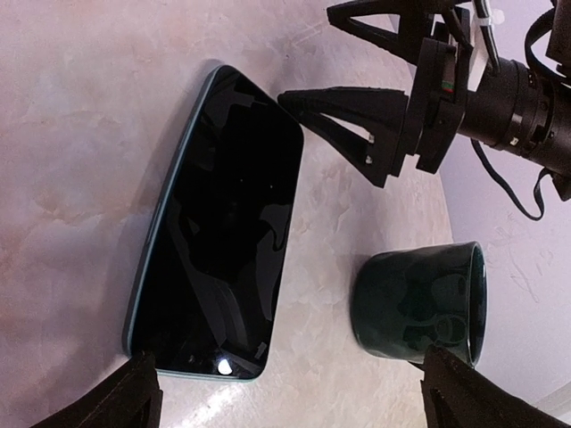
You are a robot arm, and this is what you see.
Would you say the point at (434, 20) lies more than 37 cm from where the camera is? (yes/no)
no
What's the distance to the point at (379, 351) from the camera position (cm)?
I'd say 20.7 cm.
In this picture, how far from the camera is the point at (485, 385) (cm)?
6.2 cm from the camera.
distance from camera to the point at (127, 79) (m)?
0.115 m from the camera.
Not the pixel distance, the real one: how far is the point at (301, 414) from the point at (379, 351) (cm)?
About 7.5 cm, straight-line.
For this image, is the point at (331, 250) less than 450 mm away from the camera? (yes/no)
yes
